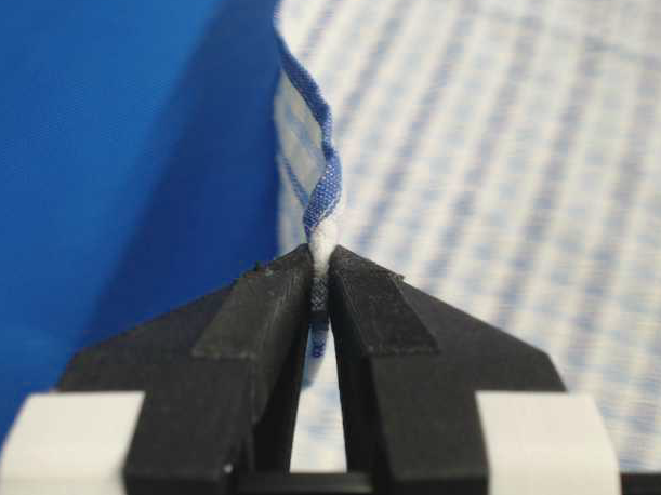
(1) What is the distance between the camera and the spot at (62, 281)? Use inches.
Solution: about 8.7 in
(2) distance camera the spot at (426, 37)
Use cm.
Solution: about 27.4 cm
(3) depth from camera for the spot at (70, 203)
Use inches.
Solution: about 9.2 in
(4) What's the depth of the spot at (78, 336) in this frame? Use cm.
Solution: about 21.4 cm
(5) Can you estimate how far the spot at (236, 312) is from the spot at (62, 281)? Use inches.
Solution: about 5.2 in
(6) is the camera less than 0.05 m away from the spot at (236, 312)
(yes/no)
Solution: no
